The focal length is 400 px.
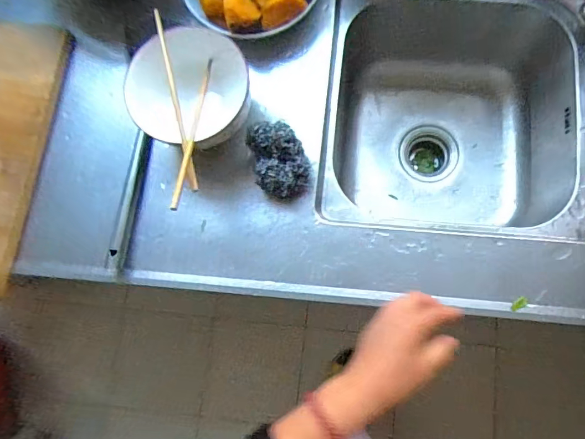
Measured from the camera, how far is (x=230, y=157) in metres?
0.56

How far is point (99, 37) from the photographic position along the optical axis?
24.93 inches

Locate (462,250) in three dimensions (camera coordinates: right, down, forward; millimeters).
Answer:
(222, 41, 491)

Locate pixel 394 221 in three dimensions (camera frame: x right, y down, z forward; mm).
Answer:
(141, 4, 532)

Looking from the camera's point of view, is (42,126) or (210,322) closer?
(42,126)

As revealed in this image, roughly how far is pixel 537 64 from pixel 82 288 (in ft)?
4.60

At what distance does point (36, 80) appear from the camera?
619 millimetres

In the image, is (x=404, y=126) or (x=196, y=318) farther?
(x=196, y=318)

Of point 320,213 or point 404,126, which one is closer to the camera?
point 320,213

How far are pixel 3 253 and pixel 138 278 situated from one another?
7.61 inches

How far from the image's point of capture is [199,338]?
1.45 meters

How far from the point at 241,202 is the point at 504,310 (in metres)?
0.38

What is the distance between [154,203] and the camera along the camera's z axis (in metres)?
0.57

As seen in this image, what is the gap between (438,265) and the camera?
0.49m

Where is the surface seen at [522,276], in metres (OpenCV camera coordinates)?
(0.294, 0.073, 0.472)

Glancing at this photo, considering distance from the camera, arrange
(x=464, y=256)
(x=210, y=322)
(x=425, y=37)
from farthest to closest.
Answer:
1. (x=210, y=322)
2. (x=425, y=37)
3. (x=464, y=256)

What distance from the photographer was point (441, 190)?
709 millimetres

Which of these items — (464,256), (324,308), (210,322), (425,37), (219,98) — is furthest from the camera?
(210,322)

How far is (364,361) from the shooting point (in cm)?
37.4

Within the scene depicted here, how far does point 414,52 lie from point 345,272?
1.494 ft

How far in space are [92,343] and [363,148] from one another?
4.268ft

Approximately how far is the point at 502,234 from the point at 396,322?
0.20 m

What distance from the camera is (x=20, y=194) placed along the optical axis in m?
0.60
